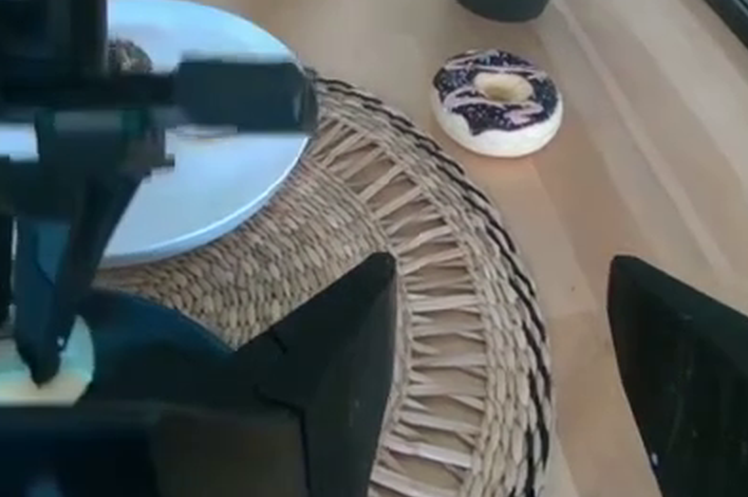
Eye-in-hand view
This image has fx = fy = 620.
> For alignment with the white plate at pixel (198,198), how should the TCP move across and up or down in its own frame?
137 millimeters to the left and 55 millimeters down
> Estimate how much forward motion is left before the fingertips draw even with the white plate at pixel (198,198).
193 millimeters
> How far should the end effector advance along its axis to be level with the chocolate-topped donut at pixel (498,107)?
270 millimeters
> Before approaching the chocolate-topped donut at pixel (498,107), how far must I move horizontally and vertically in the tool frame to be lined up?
18 millimeters to the right and 26 millimeters down
